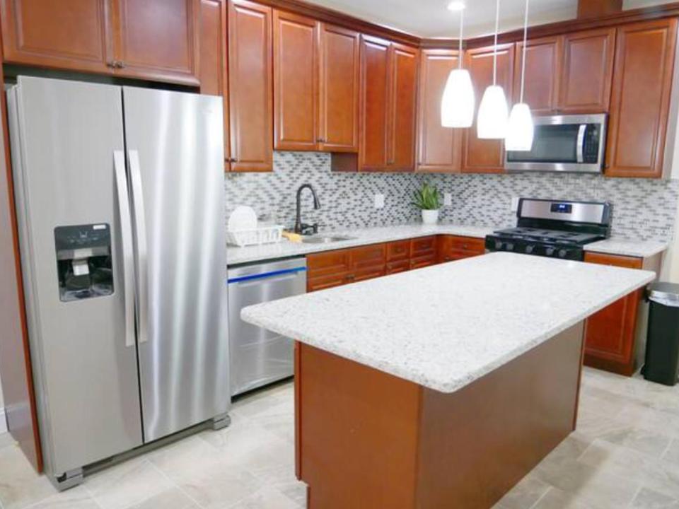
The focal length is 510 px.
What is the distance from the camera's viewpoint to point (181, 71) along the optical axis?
2.59 meters

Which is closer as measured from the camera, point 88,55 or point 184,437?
point 88,55

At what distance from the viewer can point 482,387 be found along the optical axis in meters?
1.93

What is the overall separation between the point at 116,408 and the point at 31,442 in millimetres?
422

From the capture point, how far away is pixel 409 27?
4.59 meters

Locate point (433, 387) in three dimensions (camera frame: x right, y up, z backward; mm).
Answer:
(235, -333, -1272)

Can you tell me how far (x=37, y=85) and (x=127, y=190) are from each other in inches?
20.6

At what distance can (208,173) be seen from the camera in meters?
2.55

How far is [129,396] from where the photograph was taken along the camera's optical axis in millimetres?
2399

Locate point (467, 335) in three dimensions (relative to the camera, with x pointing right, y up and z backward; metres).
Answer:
(0.40, -0.25, -1.59)

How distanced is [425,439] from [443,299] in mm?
600

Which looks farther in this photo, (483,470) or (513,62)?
(513,62)

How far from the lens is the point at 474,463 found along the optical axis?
6.48 feet

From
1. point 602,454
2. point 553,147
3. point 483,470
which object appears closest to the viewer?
point 483,470

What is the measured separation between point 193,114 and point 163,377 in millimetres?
1306

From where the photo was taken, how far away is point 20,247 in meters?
2.16

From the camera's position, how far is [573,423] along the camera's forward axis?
109 inches

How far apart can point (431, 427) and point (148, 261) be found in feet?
4.87

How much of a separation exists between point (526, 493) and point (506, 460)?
0.76 ft

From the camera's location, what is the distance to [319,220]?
417 centimetres

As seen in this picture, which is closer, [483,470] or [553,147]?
[483,470]

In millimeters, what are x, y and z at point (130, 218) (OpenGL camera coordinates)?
(-937, 160, -2270)

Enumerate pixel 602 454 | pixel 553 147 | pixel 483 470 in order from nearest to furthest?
1. pixel 483 470
2. pixel 602 454
3. pixel 553 147
